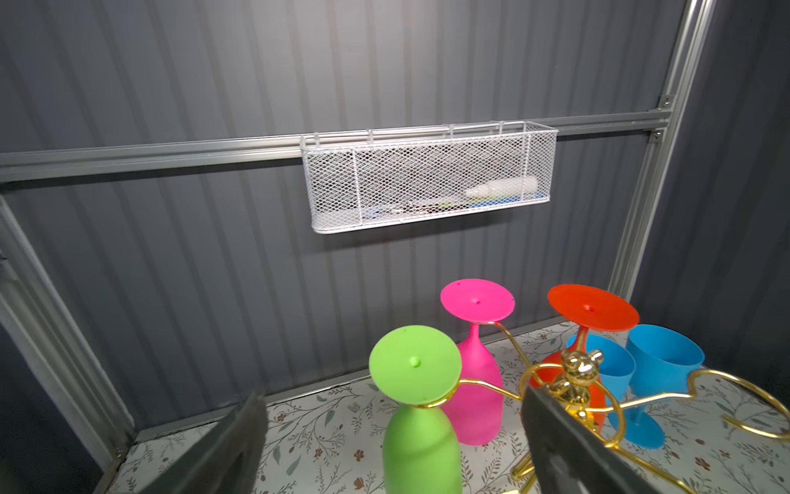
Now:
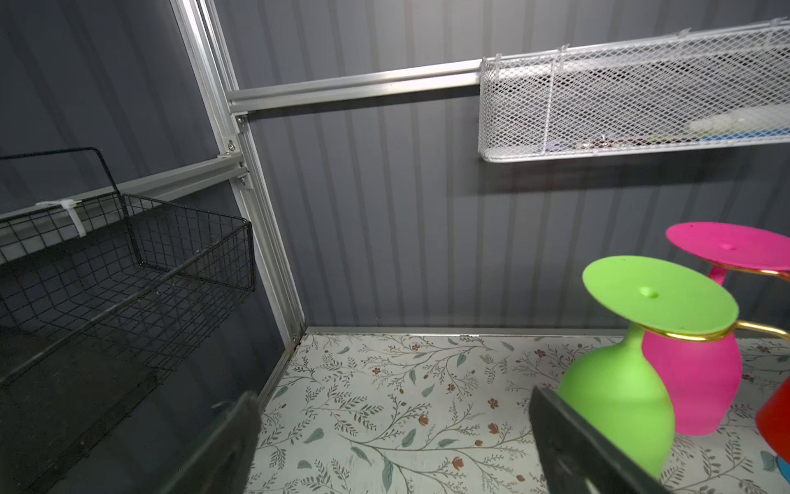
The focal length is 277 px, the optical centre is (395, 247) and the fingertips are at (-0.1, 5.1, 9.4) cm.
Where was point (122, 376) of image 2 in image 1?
out of view
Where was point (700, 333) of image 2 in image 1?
[434, 400]
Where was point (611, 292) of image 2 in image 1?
[386, 369]
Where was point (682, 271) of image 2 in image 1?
[439, 336]
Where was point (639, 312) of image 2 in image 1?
[401, 387]
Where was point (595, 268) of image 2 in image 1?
[384, 343]
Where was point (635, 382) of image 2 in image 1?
[424, 432]
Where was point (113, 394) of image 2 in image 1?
out of view
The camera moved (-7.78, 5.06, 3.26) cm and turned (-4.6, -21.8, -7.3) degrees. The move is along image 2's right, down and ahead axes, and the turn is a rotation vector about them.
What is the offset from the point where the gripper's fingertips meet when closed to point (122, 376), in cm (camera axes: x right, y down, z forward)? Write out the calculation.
Same point in image 1: out of view, so can't triangulate
Estimated depth ≈ 20.6 cm
Right of the camera ≈ -20.3 cm
Down from the camera ≈ 9.0 cm
From the fingertips = (right, down, depth) - fingertips = (-20.3, 9.0, 20.6) - (-0.1, 5.1, 9.4) = (-20.2, 3.9, 11.2) cm
Between the fingers? no
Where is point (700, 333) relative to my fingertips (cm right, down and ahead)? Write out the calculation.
Same point in image 1: (434, 400)
Lens distortion: small
Corrected for the turn = (434, 400) rotated by (4.6, 21.8, 7.3) degrees = (527, 399)
Disparity in x = 527 - 700 = -173 px
Pixels from centre = 527 - 395 = 132 px
Depth = (focal length * move right - pixels from centre * move ahead) / disparity = (277 * (-7.78) - 132 * 3.26) / (-173) = (-2155.06 - 430.32) / (-173) = -2585.38 / (-173) = 14.9 cm
Right of the camera ≈ 16.4 cm
Down from the camera ≈ 4.4 cm
From the fingertips = (right, down, depth) - fingertips = (16.4, 4.4, 14.9) - (-0.1, 5.1, 9.4) = (16.5, -0.7, 5.5) cm
Between the fingers? no
